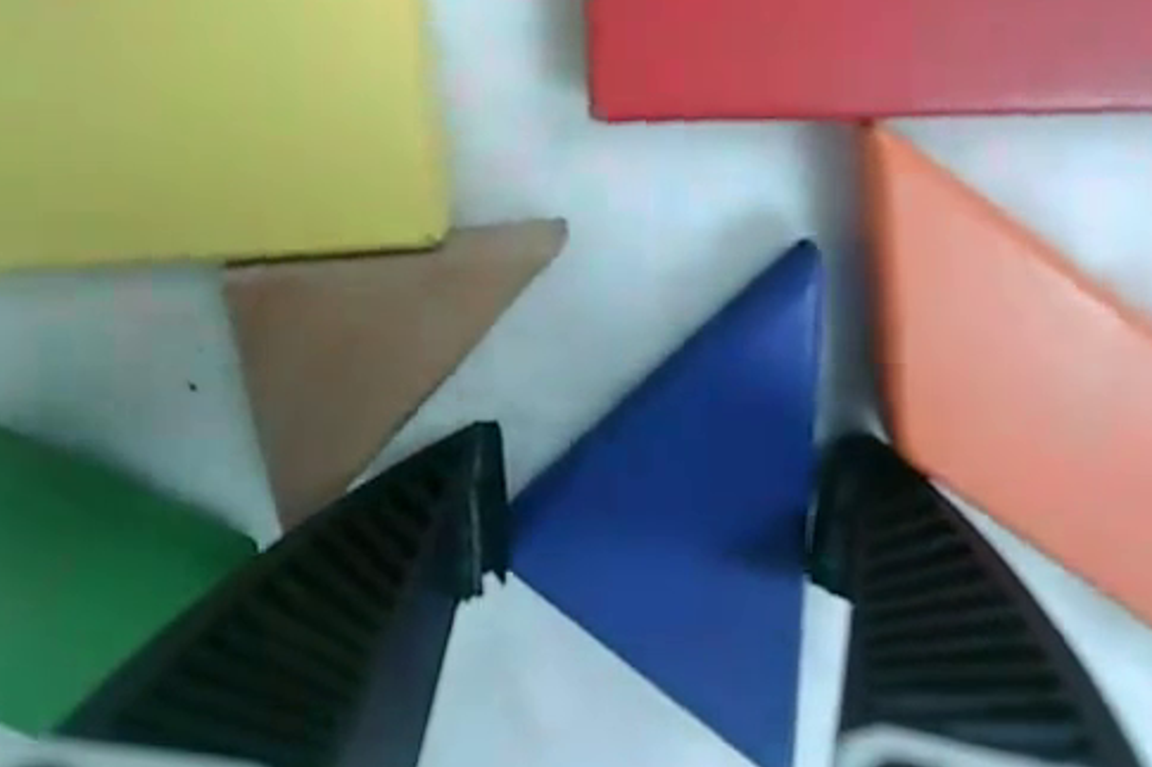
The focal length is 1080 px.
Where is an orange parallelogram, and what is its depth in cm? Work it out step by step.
Pixel: (1055, 395)
Edge pixels: (972, 505), (1122, 300)
Size in pixels = sqrt((1122 - 972)**2 + (505 - 300)**2) = 254 px
Actual size ~ 2.5 cm
Distance from the camera = focal length * actual size / size in pixels = 1080 * 2.5 / 254 = 10.6 cm
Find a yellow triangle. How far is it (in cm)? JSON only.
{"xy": [179, 29], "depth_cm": 10.0}
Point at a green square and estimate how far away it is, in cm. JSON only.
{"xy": [36, 599], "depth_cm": 12.4}
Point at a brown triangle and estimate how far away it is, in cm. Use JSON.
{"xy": [378, 345], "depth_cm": 11.2}
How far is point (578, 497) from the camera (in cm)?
12.1
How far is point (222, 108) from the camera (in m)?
0.102
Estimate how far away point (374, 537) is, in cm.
10.3
